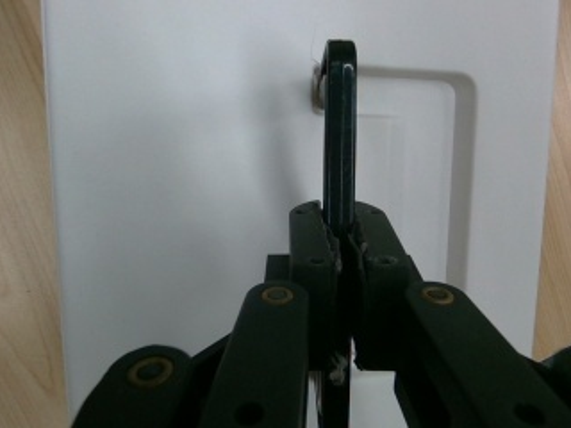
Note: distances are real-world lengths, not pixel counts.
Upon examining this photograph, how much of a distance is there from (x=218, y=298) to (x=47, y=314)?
9.4cm

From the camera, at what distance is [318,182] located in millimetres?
135

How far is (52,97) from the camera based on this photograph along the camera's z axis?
143 millimetres

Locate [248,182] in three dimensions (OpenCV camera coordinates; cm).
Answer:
(-1.2, -1.0, 13.0)

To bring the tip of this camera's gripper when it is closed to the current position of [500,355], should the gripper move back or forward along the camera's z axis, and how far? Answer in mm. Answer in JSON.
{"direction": "back", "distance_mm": 54}

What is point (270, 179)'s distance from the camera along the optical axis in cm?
13.2

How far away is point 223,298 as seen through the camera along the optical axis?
13.6 cm

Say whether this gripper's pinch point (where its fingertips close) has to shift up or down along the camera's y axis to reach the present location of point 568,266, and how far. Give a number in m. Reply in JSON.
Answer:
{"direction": "down", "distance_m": 0.024}

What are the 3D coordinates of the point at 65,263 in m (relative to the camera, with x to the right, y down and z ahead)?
(-0.085, 0.019, 0.153)

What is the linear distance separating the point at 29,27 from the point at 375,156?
0.504 ft

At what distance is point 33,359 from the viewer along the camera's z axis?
0.18 metres

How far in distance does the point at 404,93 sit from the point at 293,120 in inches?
1.94

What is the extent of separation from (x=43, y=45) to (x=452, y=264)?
0.20 m

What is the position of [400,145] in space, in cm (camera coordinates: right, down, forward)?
(4.6, -2.7, 15.1)

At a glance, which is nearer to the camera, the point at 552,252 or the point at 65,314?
the point at 65,314

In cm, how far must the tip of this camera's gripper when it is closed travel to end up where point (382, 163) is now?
5.2

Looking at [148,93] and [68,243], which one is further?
[68,243]

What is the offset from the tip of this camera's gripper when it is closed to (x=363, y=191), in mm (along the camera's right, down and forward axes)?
(16, -15, 36)

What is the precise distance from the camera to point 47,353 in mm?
178

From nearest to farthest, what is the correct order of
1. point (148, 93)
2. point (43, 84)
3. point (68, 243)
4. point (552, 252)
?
point (148, 93), point (68, 243), point (43, 84), point (552, 252)

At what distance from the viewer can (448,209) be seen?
0.16 meters

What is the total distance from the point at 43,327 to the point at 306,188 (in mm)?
136

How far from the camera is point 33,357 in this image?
0.581 feet

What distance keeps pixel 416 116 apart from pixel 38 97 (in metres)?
0.16

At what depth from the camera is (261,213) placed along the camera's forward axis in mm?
133

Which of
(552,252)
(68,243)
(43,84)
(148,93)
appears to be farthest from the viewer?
(552,252)

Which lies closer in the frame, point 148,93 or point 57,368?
point 148,93
